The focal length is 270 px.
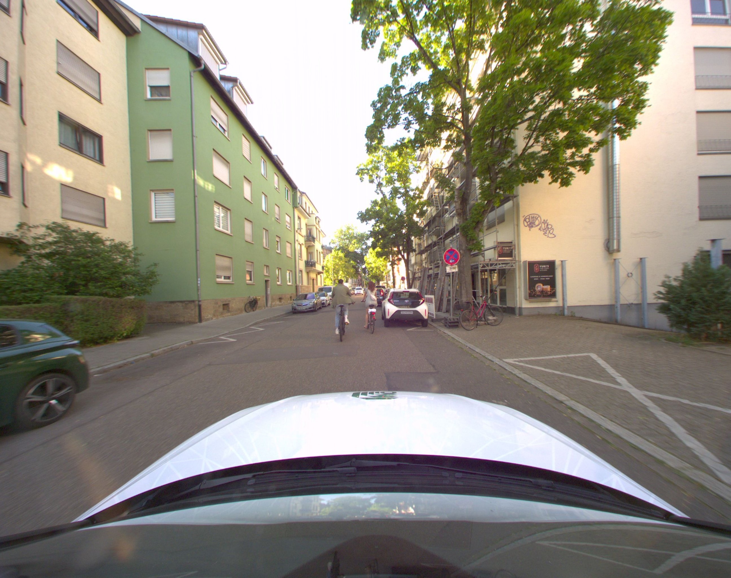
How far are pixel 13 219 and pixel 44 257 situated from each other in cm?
122

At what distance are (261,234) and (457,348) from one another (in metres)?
19.3

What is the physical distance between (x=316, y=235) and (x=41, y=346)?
36.8 metres

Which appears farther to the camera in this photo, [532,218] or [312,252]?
[312,252]

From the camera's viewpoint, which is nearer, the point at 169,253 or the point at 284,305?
the point at 169,253

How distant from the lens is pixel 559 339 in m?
7.08

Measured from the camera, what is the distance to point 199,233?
1390cm

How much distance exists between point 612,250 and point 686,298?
20.7 ft

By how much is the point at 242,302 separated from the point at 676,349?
19381 millimetres

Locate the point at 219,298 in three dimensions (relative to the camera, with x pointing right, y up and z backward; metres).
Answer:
(-8.60, -0.61, -15.60)

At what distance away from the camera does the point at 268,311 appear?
20596 millimetres

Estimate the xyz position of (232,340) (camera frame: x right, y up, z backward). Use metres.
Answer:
(-4.79, -1.81, -9.49)

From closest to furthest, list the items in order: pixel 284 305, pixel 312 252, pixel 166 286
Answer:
pixel 166 286, pixel 284 305, pixel 312 252

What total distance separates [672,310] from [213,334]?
46.2ft

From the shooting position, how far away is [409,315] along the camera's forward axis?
10442mm

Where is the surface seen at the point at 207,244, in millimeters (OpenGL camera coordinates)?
(-8697, 2229, -14561)

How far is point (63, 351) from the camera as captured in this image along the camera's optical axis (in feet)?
12.3

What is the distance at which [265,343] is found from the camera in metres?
8.47

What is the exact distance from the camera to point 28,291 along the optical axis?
24.3 ft

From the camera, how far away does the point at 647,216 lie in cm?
1160

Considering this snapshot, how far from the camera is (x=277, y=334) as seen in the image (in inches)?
405

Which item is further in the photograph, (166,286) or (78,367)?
(166,286)

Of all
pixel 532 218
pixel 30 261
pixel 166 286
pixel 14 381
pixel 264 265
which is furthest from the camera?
pixel 264 265
